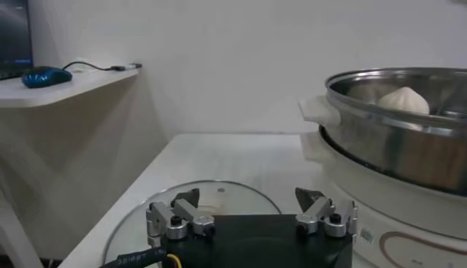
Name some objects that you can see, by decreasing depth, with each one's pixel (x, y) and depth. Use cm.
blue computer mouse: [39, 76], 47.0 cm
glass pot lid: [216, 197], 44.8 cm
white steamed bun: [406, 98], 36.9 cm
white electric cooker: [401, 224], 26.5 cm
metal steamer pot: [430, 151], 22.0 cm

